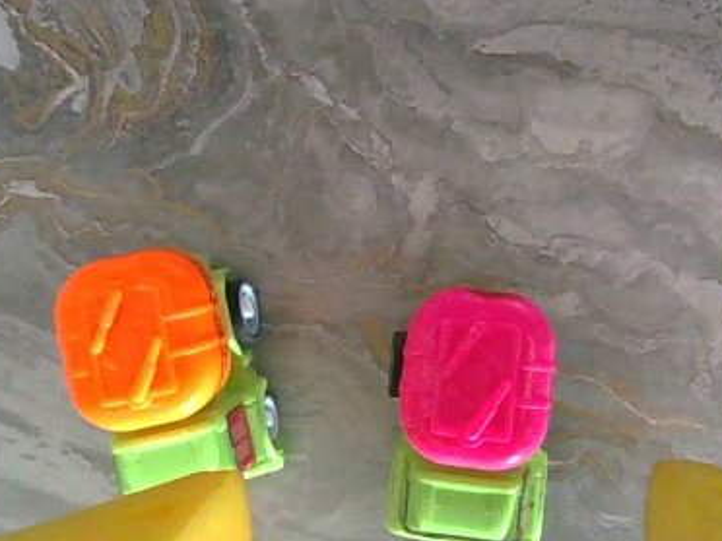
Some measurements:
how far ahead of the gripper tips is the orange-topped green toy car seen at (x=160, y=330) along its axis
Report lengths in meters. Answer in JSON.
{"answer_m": 0.034}

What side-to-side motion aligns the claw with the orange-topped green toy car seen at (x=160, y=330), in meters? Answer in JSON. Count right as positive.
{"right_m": -0.047}

